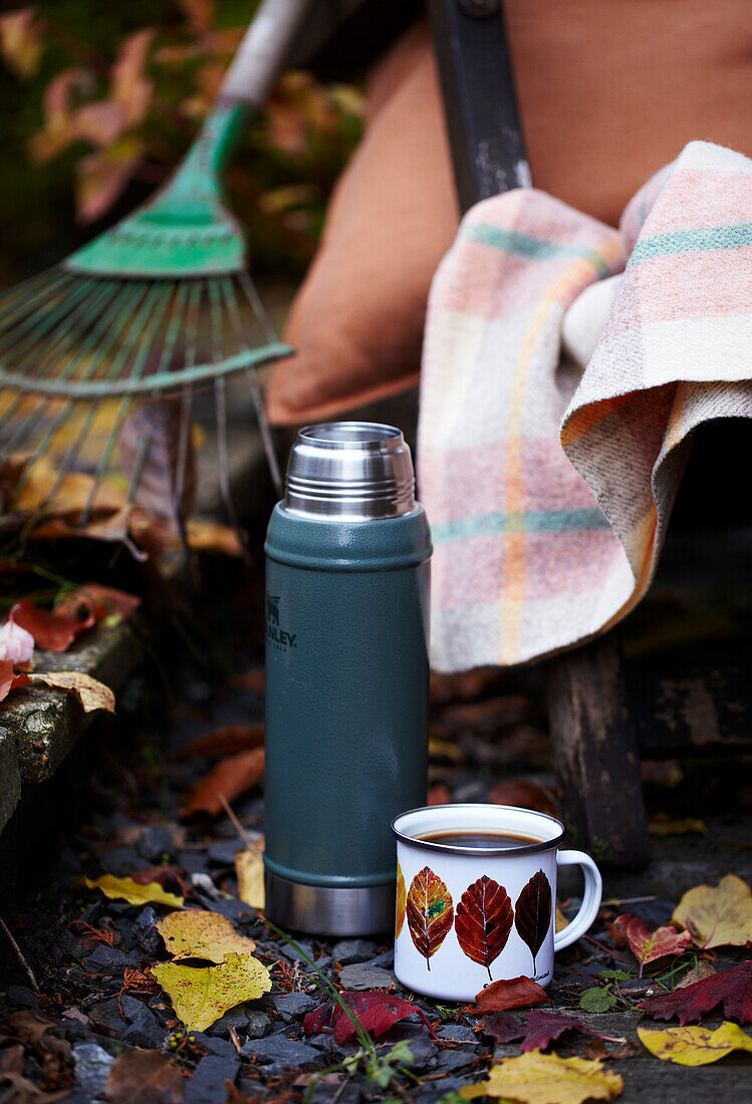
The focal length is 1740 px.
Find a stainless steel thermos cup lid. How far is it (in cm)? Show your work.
Position in the image: (350, 472)
Edges: (287, 471), (414, 474)
Size in the image = √((414 - 287)² + (474 - 471)²) = 127 px
Physical size ≈ 6.7 cm
Distance = focal length × physical size / size in the image = 1740 × 6.7 / 127 = 91.8 cm
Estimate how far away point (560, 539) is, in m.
1.005
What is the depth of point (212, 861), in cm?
103.3
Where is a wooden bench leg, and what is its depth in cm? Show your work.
Position in the image: (596, 752)
Edges: (581, 648), (616, 862)
Size in the image = √((616 - 581)² + (862 - 648)²) = 217 px
Physical size ≈ 12.5 cm
Distance = focal length × physical size / size in the image = 1740 × 12.5 / 217 = 100.2 cm
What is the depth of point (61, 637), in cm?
103.6
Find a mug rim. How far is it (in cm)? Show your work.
Position in the image: (478, 850)
Edges: (390, 826), (564, 835)
Size in the image = √((564 - 390)² + (835 - 826)²) = 174 px
Physical size ≈ 8.7 cm
Distance = focal length × physical size / size in the image = 1740 × 8.7 / 174 = 87.0 cm
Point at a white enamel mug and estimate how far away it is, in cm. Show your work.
Position in the image: (480, 898)
Edges: (395, 958), (562, 839)
Size in the image = √((562 - 395)² + (958 - 839)²) = 205 px
Physical size ≈ 10.3 cm
Distance = focal length × physical size / size in the image = 1740 × 10.3 / 205 = 87.4 cm
